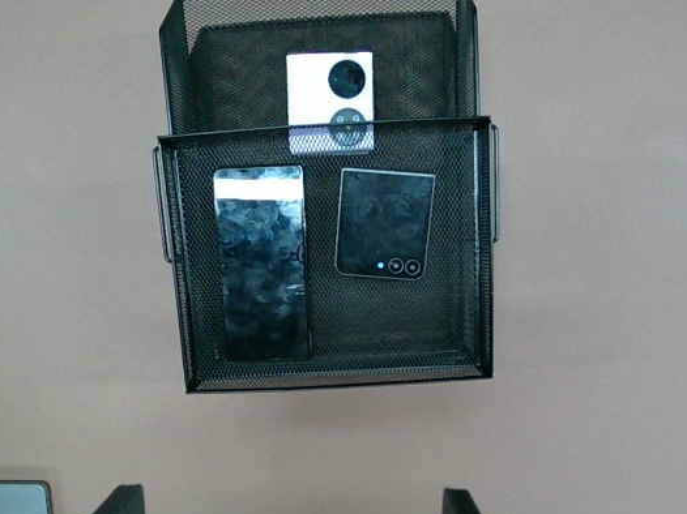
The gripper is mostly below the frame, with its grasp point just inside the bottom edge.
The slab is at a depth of 413 millimetres.
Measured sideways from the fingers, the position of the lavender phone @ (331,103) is 14 millimetres to the right.
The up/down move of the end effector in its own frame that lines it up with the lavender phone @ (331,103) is 211 millimetres up.
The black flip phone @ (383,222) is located 277 millimetres from the end effector's fingertips.
